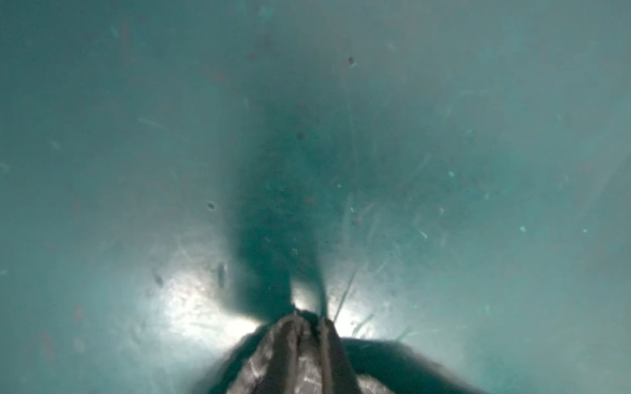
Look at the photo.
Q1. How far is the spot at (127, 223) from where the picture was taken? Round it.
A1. Approximately 8 cm

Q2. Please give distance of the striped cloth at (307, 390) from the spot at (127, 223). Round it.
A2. Approximately 9 cm

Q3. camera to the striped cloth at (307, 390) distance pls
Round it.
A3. Approximately 10 cm

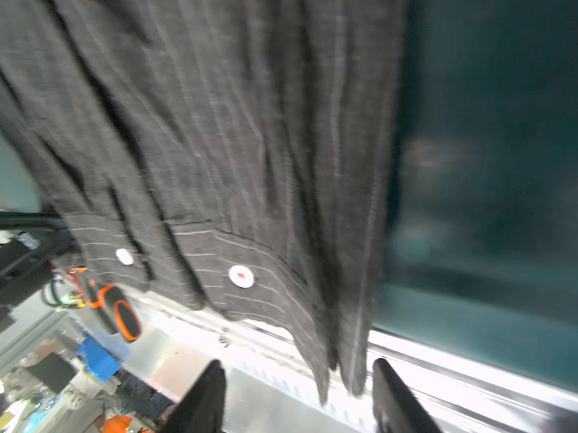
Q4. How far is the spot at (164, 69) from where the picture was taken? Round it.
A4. Approximately 9 cm

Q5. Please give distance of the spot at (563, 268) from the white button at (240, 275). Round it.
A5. Approximately 12 cm

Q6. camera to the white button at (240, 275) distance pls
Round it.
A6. Approximately 14 cm

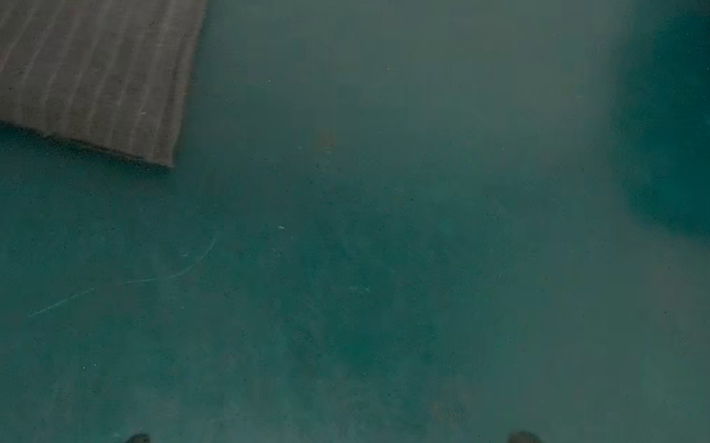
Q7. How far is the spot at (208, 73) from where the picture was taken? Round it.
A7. Approximately 31 cm

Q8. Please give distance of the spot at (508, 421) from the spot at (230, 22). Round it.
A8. Approximately 32 cm

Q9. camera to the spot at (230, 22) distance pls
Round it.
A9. Approximately 32 cm

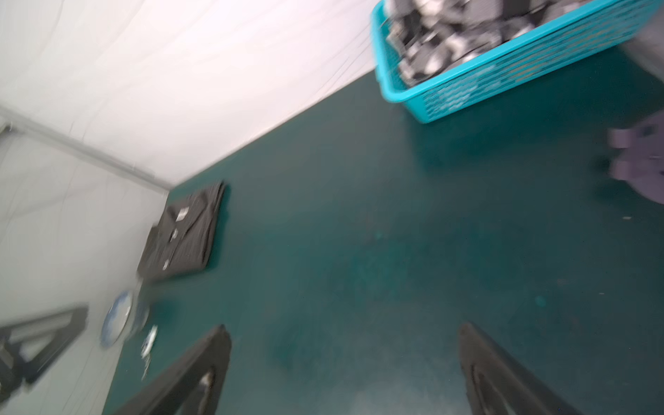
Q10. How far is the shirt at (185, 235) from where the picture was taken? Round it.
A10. Approximately 65 cm

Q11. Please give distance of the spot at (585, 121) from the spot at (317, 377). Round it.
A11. Approximately 48 cm

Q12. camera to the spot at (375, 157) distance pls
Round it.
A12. Approximately 44 cm

